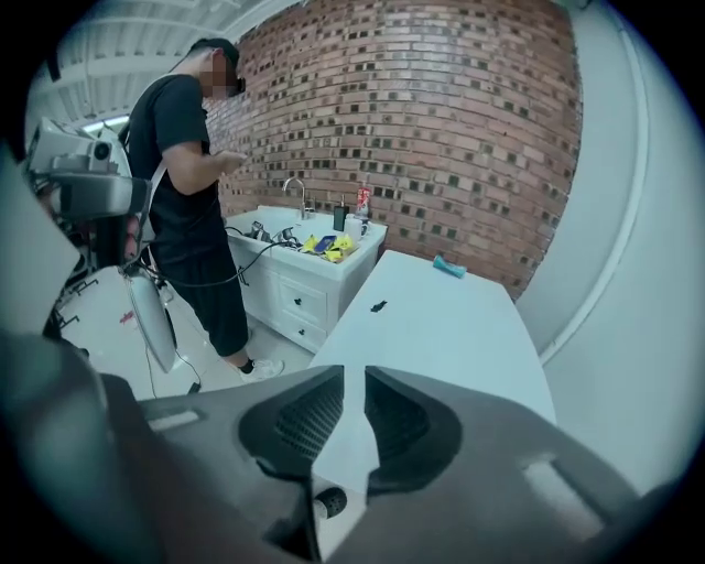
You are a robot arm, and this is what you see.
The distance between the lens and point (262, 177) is one hundred two centimetres.
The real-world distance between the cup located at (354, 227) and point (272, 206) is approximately seventy-seven centimetres.
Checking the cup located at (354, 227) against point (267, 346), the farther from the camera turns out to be point (267, 346).
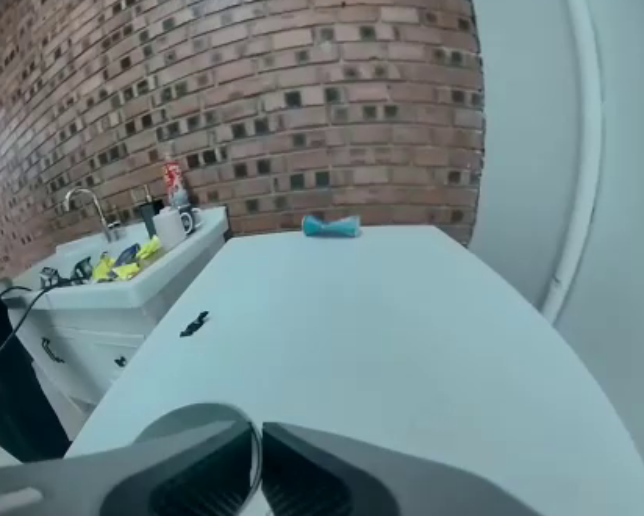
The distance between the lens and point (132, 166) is sixty-eight centimetres.
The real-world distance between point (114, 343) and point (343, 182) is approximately eighty centimetres.
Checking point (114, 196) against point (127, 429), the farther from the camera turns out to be point (114, 196).
